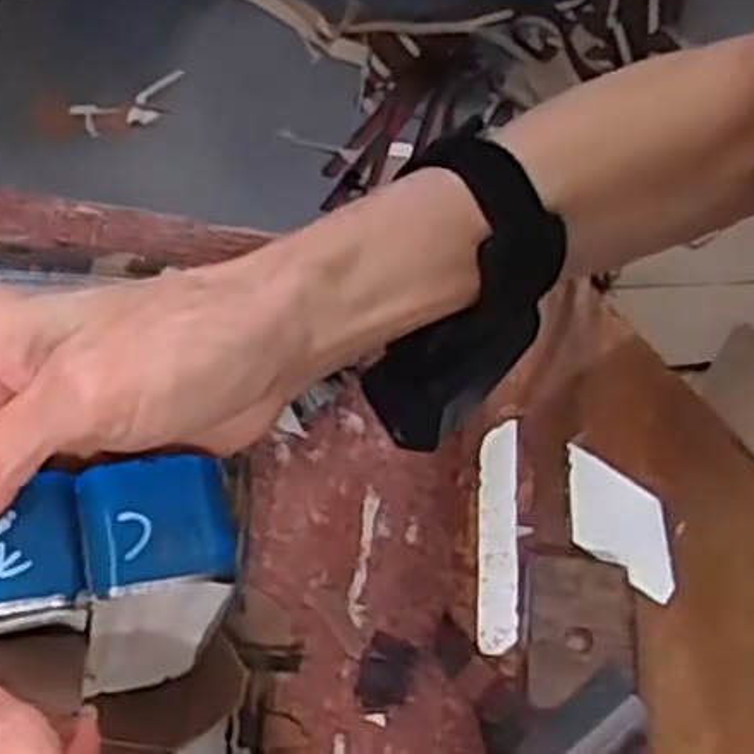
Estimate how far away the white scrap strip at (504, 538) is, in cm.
44.2
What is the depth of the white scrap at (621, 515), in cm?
44.1
